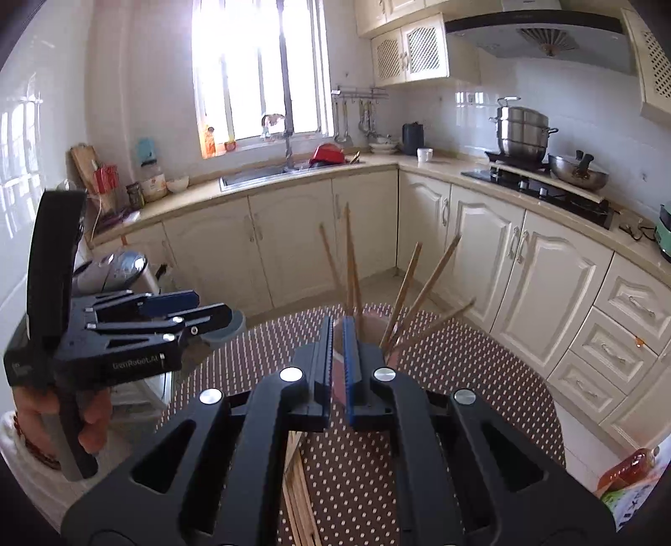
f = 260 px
The real-world distance between the cup @ [373, 326] and the surface at [229, 54] is approximately 197.0 centimeters.
The depth of the cup @ [373, 326] is 30.8 centimeters.
The range from the camera to the surface at [178, 229] is 102.5 centimeters.
The real-world distance between the surface at [235, 356] and the surface at [178, 229] is approximately 89.7 centimeters.
distance from the surface at [326, 279] to the surface at [430, 208] is roughly 72.9 centimeters
Checking the surface at [229, 54] against the surface at [235, 356], the one with less depth is the surface at [235, 356].
